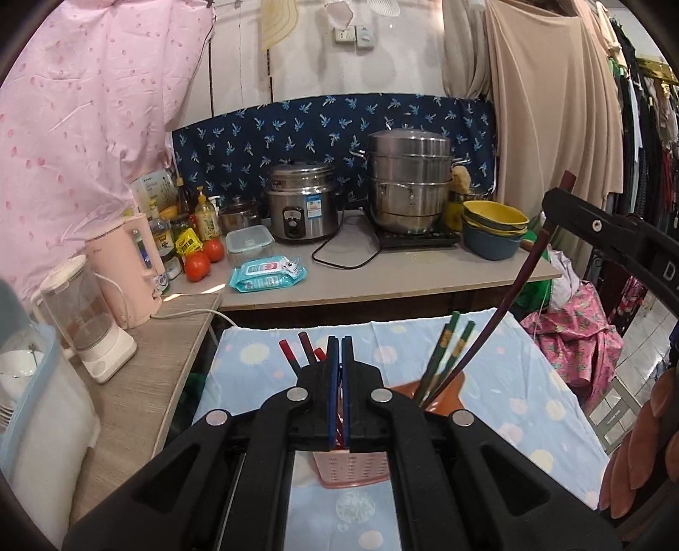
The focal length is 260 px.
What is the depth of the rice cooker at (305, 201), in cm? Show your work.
Real size ≈ 22.3 cm
Endpoints: (268, 205), (334, 199)
Apparent size = √((334 - 268)² + (205 - 199)²) = 66 px
Depth = focal length · real size / apparent size = 260 · 22.3 / 66 = 87.8 cm
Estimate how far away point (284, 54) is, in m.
0.831
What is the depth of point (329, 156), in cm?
100.3
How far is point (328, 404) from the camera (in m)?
0.079
